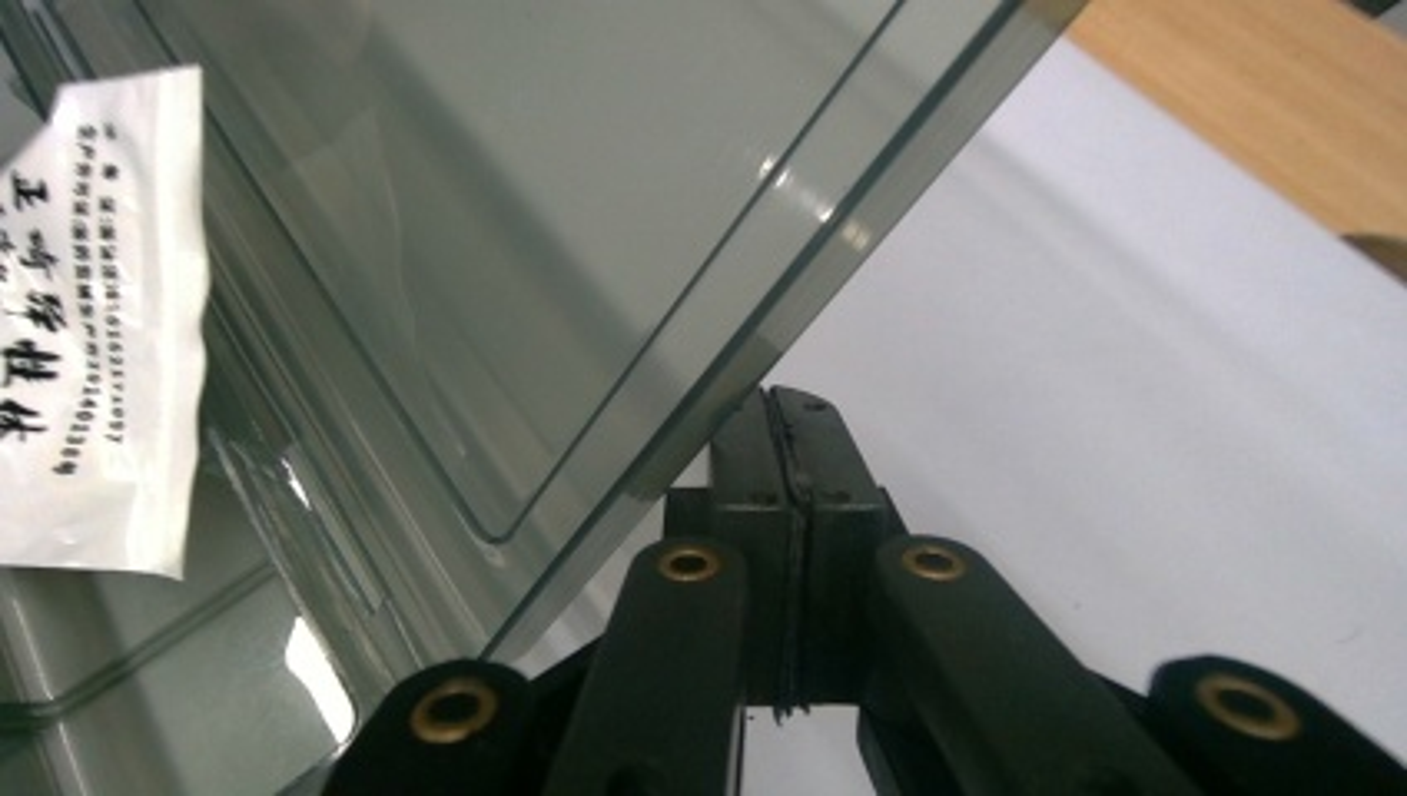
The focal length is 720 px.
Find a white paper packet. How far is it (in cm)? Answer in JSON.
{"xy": [101, 313], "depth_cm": 11.3}
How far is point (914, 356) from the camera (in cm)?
15.8
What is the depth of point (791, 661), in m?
0.078
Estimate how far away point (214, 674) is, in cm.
13.5
